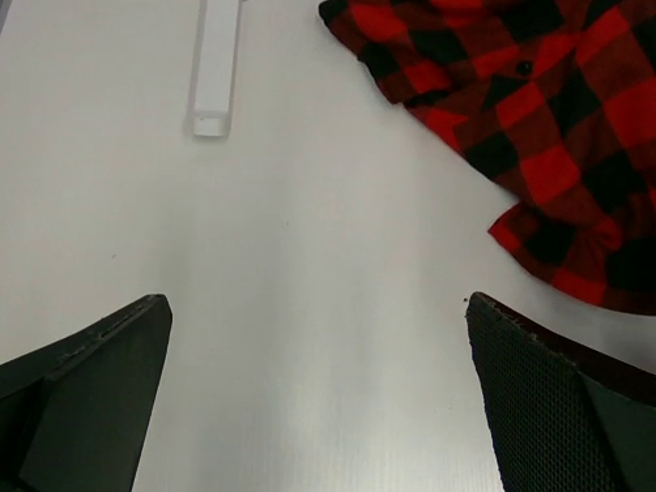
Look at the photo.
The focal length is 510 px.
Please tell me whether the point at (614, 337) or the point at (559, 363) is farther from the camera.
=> the point at (614, 337)
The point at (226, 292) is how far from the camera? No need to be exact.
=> 39 centimetres
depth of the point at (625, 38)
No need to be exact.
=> 37 centimetres
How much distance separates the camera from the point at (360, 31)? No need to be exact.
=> 46 centimetres
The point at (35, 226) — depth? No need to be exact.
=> 39 centimetres
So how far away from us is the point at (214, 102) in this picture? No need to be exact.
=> 42 centimetres
